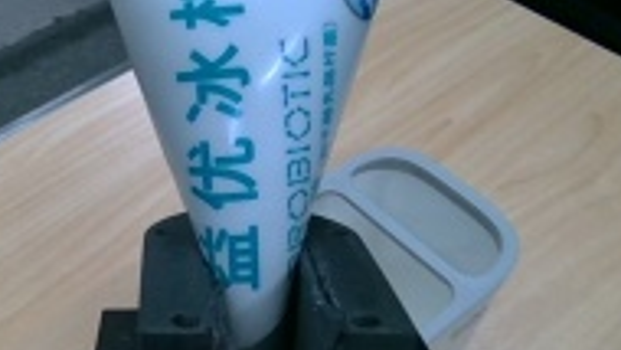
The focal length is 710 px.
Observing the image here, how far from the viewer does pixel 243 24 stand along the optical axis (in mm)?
74

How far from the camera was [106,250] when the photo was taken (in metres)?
0.398

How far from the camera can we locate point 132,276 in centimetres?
38.7

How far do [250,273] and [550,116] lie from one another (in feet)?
1.452

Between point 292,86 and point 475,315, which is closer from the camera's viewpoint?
point 292,86

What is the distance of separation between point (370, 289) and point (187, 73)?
34mm

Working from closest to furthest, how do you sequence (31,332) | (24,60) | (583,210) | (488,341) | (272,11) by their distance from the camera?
(272,11), (31,332), (488,341), (583,210), (24,60)

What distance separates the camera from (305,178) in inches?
3.34

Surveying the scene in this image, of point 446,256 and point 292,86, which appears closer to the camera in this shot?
point 292,86

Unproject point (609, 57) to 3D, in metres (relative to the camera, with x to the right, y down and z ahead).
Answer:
(0.200, -0.079, 0.543)

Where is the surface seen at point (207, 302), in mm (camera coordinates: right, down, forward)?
(-12, 15, 80)

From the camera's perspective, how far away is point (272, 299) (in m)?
0.091

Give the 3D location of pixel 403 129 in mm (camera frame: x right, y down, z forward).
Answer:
(57, -29, 480)

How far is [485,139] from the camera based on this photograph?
47.9cm

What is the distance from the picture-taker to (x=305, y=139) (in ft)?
0.269

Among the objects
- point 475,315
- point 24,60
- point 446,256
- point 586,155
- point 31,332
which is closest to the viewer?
point 475,315

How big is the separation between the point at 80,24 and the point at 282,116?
1.510m

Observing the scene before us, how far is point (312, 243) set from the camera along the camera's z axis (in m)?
0.096

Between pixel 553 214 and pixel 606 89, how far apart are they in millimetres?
121

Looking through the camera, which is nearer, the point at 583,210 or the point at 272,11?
the point at 272,11

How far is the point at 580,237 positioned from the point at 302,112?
385 mm

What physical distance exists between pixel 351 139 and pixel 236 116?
0.394 metres

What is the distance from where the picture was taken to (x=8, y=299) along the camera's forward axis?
1.211 feet
